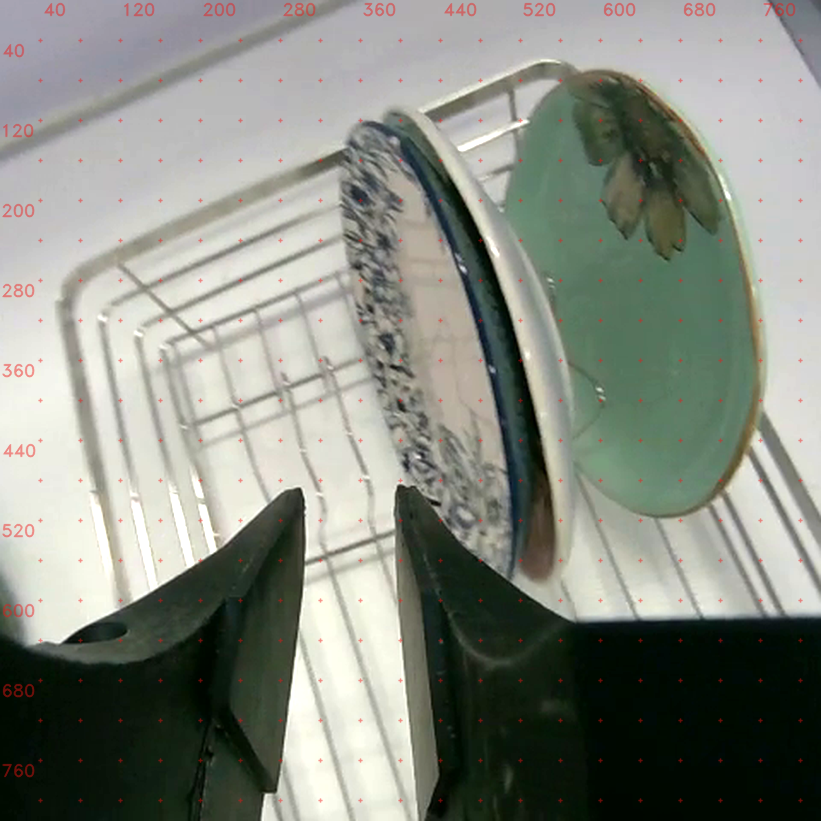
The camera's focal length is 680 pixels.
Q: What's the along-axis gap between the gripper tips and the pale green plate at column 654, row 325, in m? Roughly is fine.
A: 0.13m
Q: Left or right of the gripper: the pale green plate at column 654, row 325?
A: right
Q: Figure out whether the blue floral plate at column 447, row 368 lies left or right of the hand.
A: right
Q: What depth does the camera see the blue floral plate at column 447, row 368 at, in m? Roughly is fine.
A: 0.32m
